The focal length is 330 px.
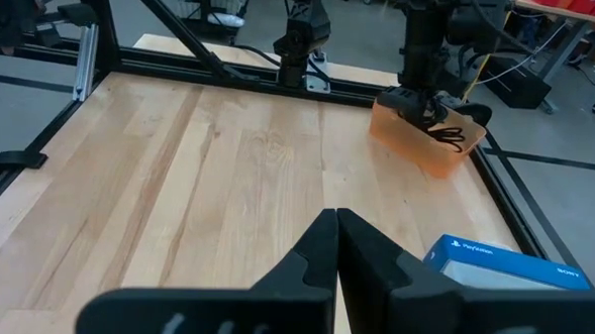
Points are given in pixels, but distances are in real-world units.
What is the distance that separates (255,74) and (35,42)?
42.5 cm

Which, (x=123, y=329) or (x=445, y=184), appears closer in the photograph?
(x=123, y=329)

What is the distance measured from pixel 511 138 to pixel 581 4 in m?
0.969

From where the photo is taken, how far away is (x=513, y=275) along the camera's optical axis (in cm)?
36.6

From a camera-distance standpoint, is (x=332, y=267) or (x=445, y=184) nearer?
(x=332, y=267)

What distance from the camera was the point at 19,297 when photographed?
333 mm

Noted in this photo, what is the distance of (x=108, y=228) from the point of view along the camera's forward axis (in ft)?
1.320

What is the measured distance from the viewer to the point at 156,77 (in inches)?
25.61

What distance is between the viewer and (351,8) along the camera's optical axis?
374.3cm

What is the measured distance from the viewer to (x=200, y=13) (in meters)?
2.428

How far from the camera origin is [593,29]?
3.153m

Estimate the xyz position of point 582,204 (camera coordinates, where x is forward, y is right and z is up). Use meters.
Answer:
(1.877, 1.679, -0.220)

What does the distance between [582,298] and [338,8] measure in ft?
13.432

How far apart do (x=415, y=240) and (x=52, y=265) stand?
45.2cm

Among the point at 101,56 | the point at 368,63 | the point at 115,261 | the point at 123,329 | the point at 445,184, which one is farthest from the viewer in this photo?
the point at 368,63

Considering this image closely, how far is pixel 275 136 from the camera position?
1.903 feet

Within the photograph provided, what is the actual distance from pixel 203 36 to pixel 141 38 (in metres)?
1.954

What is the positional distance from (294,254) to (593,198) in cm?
259.1

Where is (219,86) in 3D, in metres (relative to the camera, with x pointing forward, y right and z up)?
(0.664, -0.157, 0.164)

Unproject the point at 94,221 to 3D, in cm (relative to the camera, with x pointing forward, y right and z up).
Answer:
(40.6, -25.1, -6.7)

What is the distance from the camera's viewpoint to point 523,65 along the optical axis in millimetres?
2822

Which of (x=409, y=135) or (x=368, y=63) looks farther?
(x=368, y=63)

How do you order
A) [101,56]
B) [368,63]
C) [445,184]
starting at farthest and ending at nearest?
[368,63] → [101,56] → [445,184]
